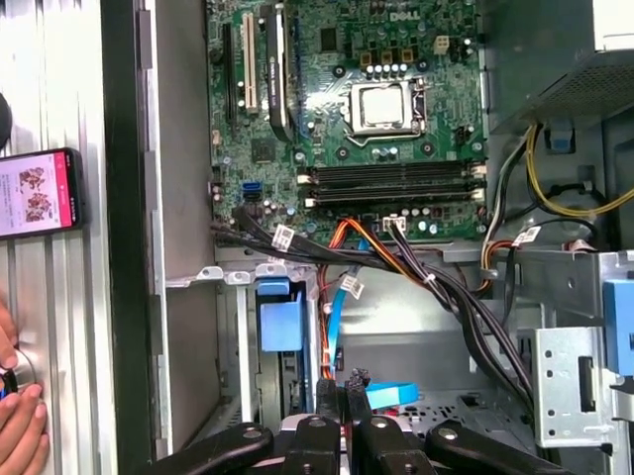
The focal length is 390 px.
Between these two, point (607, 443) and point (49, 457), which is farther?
point (49, 457)

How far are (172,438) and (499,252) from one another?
0.265 metres

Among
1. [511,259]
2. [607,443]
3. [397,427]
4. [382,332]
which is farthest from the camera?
[382,332]

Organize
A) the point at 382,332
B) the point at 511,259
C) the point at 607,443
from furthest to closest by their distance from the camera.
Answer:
the point at 382,332 → the point at 511,259 → the point at 607,443

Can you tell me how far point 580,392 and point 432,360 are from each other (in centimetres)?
17.0

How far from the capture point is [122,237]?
7.91 inches

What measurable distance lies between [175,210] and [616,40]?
280 mm

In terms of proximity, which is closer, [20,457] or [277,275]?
[277,275]

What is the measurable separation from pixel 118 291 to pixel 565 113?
33.9 cm

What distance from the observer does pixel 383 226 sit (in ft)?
1.074

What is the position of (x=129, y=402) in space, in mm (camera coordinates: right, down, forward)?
(-96, 82, 201)

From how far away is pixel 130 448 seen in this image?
201 millimetres

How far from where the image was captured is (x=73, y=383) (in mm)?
386

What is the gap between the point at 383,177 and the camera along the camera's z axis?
342 mm

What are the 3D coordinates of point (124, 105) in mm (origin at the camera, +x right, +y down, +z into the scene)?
(-99, -71, 202)

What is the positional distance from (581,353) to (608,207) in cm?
14.7

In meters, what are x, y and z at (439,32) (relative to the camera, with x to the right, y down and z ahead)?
(0.111, -0.189, 0.348)

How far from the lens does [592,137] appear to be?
1.142 feet

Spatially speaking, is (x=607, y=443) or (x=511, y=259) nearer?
(x=607, y=443)

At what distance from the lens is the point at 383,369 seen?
365mm

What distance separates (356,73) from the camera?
1.154ft

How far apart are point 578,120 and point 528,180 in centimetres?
6.7

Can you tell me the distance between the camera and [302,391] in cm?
22.1
